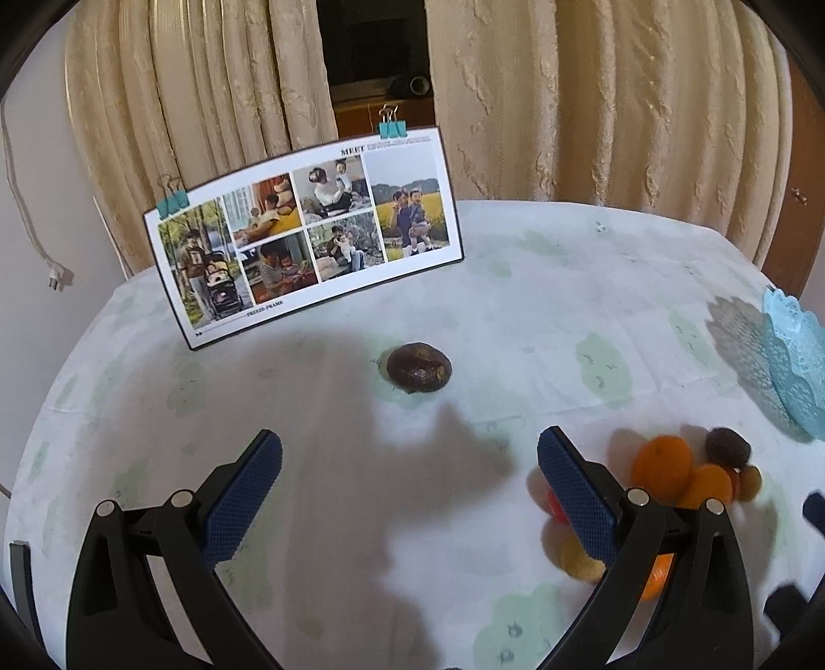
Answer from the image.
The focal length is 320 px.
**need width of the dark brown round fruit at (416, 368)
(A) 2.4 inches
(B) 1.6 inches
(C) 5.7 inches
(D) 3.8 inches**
B

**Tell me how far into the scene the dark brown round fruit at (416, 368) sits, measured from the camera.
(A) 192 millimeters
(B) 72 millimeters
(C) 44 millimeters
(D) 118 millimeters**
A

